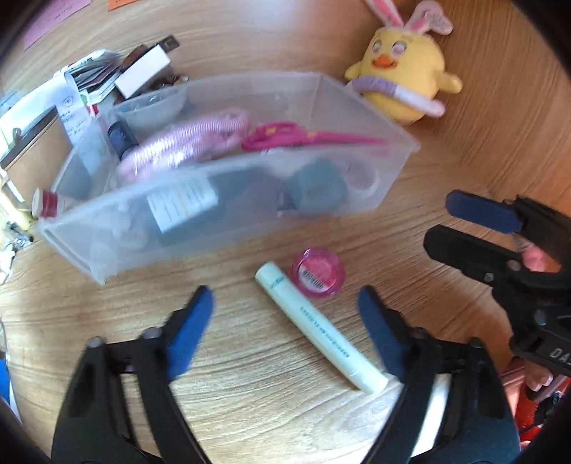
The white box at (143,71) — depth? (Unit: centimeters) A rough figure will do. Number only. 17
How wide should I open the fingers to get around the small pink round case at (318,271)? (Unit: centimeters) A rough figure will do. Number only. 3
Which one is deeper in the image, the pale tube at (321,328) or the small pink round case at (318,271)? small pink round case
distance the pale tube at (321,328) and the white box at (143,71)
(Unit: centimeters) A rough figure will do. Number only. 32
